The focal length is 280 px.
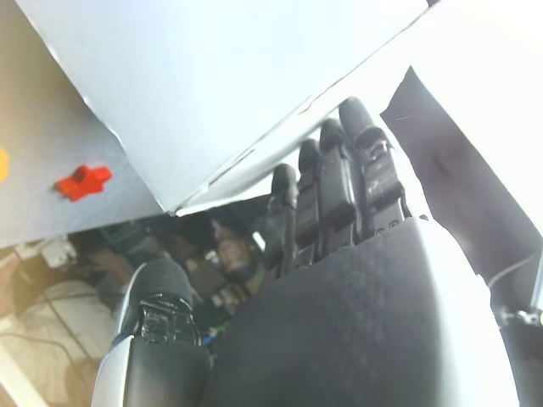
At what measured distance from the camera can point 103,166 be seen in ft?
1.187

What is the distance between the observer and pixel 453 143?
45.6 cm

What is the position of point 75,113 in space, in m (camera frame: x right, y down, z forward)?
(-0.199, -0.096, 0.256)

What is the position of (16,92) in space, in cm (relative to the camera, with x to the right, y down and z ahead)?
(-20.4, -9.2, 20.1)

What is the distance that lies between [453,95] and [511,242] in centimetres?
25.0

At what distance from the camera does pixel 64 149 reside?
0.949ft

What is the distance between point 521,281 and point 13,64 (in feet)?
2.132

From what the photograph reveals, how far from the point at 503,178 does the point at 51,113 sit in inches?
21.81

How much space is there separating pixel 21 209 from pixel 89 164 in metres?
0.098

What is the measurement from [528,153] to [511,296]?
0.240 metres

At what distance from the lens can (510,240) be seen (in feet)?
1.457

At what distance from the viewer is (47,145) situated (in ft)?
0.882

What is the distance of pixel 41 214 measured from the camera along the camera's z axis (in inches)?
14.60

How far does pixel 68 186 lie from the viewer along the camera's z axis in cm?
34.5

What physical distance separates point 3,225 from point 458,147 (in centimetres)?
65.0

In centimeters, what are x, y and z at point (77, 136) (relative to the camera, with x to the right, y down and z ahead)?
(-21.9, -8.3, 28.5)

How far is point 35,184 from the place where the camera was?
31.0 centimetres

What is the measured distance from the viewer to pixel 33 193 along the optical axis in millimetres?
322
